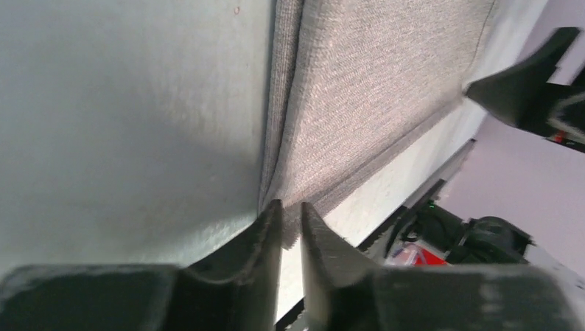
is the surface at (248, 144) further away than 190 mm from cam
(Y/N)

N

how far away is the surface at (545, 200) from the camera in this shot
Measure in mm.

666 mm

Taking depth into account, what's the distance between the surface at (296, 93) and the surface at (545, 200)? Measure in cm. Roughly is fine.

77 cm

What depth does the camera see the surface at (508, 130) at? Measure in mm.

676 mm

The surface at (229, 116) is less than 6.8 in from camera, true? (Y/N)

Y

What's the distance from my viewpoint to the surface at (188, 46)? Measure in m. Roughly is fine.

0.08 m

